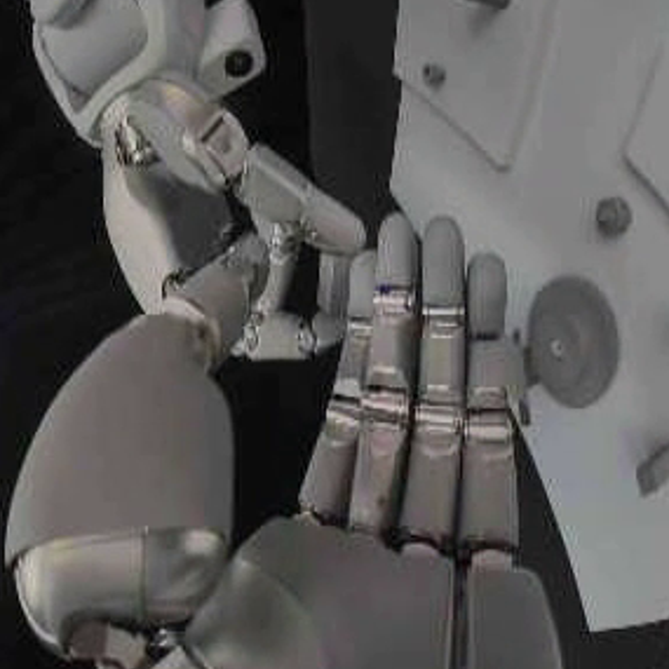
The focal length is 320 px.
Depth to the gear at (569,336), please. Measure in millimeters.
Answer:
147 millimeters.
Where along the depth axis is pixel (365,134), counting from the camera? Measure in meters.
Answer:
0.388 meters.
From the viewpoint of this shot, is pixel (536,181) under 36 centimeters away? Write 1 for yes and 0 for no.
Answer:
1
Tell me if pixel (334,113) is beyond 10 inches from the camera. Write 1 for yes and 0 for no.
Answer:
1
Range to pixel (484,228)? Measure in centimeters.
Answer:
21.9 centimeters.
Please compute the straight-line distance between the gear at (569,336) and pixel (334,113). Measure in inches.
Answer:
17.7 inches.
